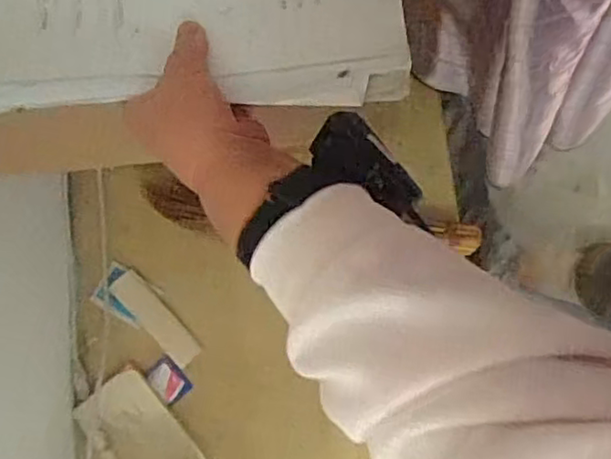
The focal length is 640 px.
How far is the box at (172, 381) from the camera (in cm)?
65.4
